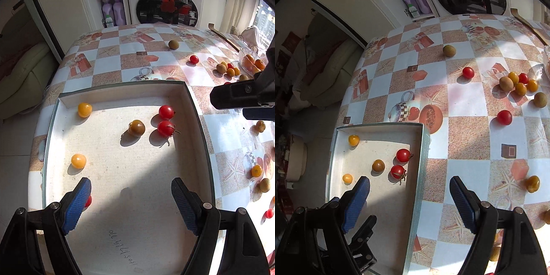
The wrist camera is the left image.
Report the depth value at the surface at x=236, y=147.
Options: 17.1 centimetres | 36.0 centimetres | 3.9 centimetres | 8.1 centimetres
17.1 centimetres
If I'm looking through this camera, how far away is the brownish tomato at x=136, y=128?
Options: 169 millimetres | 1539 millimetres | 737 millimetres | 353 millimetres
169 millimetres
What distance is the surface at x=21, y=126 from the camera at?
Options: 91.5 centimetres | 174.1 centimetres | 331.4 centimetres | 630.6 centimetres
91.5 centimetres
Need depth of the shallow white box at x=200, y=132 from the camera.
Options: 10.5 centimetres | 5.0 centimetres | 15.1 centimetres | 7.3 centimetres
15.1 centimetres
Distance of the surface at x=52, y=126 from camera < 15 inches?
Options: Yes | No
Yes
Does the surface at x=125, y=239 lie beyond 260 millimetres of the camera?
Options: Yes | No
No
